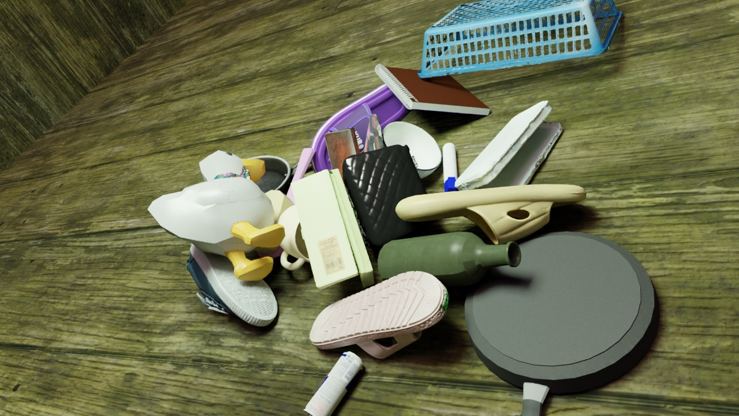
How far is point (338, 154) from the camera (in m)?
0.982
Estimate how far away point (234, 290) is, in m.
0.861
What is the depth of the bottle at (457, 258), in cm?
71.3
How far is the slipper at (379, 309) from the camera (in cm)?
72.2
